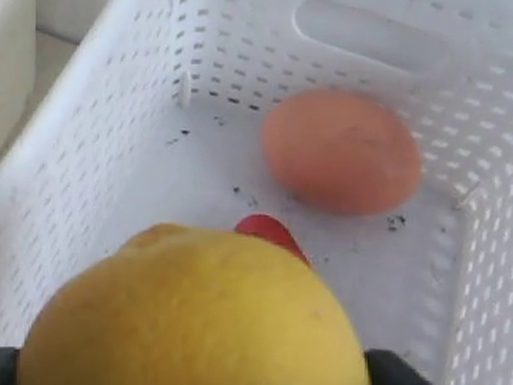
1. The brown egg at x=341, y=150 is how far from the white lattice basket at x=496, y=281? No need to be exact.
About 6 cm, straight-line.
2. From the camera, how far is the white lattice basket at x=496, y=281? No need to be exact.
Roughly 23 cm.
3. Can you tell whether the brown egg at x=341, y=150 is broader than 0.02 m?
Yes.
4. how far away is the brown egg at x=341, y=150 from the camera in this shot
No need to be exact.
Maybe 24 cm.
